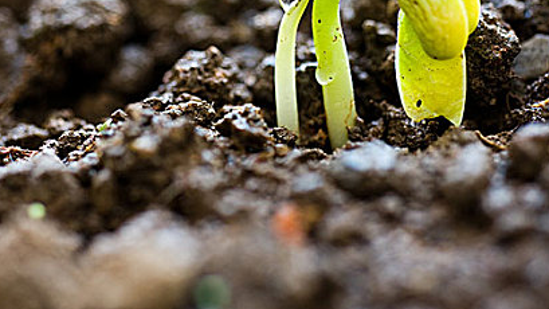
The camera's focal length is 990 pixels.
(1) Which is the far one, the green stem near 336,46 or the orange speck in soil near 290,225?
[A] the orange speck in soil
[B] the green stem
Solution: [B] the green stem
(2) Give me the width of the young leaf near 428,78, please.
[A] 0.5 in
[B] 0.9 in
Solution: [A] 0.5 in
(3) How much distance lies between the young leaf near 428,78 and the orange speck in soil near 290,225, point to point?
[A] 1.1 in
[B] 0.7 in
[C] 2.6 in
[D] 1.7 in
Solution: [D] 1.7 in
(4) How long is the young leaf near 428,78 in actual size?
[A] 1.7 in
[B] 0.4 in
[C] 0.8 in
[D] 3.4 in
Solution: [C] 0.8 in
